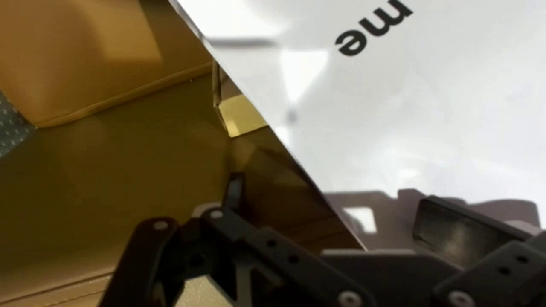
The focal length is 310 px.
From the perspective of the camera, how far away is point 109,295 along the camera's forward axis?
7.9 cm

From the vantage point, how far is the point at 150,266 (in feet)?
0.289

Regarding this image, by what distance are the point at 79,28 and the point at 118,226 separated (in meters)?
0.240

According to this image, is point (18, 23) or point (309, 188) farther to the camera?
point (18, 23)

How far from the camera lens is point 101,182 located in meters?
0.208

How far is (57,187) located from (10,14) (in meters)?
0.193

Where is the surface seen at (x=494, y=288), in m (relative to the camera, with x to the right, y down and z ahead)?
(0.052, 0.032, 0.074)

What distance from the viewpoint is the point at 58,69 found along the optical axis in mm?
325

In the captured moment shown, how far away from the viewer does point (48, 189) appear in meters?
0.221

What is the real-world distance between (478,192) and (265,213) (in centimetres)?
9.1

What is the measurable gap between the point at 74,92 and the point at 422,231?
364 millimetres

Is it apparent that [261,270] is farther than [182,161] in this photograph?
No

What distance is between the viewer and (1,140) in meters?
0.340

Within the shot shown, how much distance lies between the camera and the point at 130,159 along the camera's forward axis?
0.742 ft

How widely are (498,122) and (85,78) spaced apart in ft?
1.198

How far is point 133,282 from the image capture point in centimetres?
8.3

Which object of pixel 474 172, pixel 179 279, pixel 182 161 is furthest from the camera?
pixel 182 161

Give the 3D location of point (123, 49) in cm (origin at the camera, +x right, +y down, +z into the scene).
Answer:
(-15.6, -10.8, 32.3)

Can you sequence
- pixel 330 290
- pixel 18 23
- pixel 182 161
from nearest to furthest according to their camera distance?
pixel 330 290, pixel 182 161, pixel 18 23

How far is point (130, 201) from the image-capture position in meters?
0.180

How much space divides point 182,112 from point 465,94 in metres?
0.214

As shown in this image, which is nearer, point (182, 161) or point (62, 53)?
point (182, 161)

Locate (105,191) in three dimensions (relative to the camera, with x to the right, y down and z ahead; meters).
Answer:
(-0.106, 0.023, 0.196)
